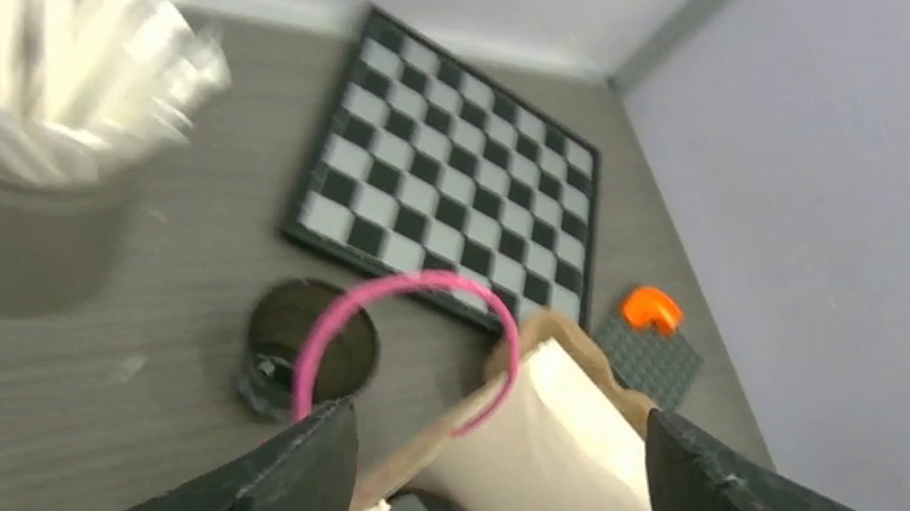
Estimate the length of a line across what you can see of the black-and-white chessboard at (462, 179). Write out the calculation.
Real size ≈ 31.0 cm
Opposite edges: (326, 122), (592, 235)
Apparent size = √((592 − 326)² + (235 − 122)²) = 289 px
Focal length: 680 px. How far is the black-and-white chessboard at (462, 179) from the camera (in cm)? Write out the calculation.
Distance = focal length × real size ÷ apparent size = 680 × 31.0 ÷ 289 = 72.9 cm
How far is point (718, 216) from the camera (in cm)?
90.1
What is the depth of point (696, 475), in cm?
11.5
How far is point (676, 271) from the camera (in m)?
0.876
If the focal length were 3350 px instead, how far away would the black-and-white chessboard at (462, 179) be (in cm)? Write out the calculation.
Distance = focal length × real size ÷ apparent size = 3350 × 31.0 ÷ 289 = 359.3 cm
